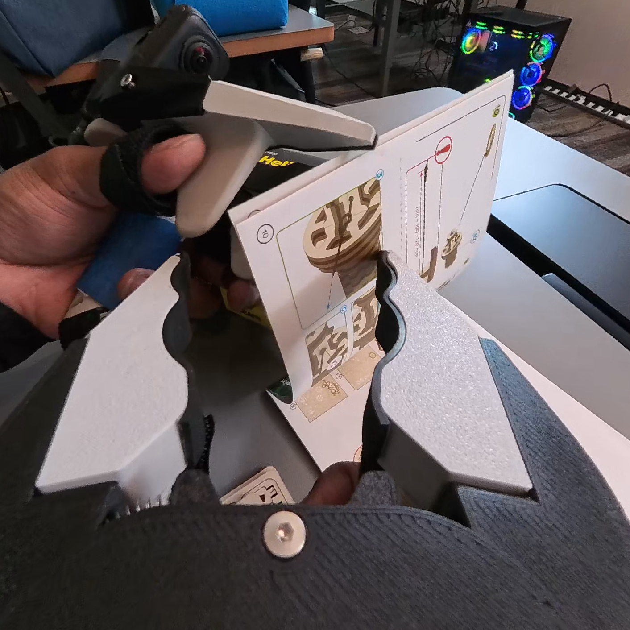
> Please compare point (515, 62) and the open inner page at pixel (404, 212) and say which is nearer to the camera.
Looks like the open inner page at pixel (404, 212).
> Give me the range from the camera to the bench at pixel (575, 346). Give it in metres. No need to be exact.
0.24m or so.
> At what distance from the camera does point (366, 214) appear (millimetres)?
136mm or so.
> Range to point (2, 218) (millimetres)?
About 143mm.
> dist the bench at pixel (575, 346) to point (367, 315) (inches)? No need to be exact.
The distance is about 6in.
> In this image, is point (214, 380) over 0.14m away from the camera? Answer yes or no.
Yes.
